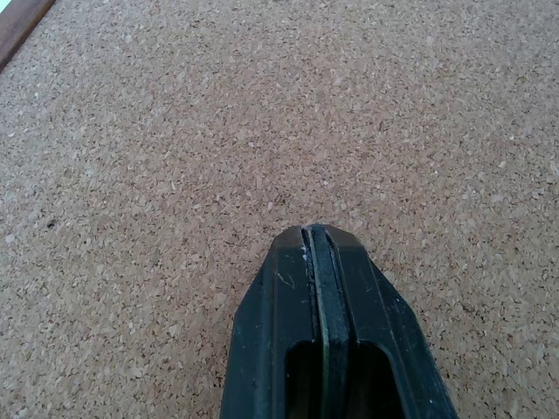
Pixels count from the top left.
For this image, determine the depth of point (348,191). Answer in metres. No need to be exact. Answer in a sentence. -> It's roughly 0.11 m from the lens.
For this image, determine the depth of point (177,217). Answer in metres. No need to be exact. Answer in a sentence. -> It's roughly 0.11 m from the lens.
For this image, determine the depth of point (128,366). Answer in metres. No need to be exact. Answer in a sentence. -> It's roughly 0.09 m from the lens.
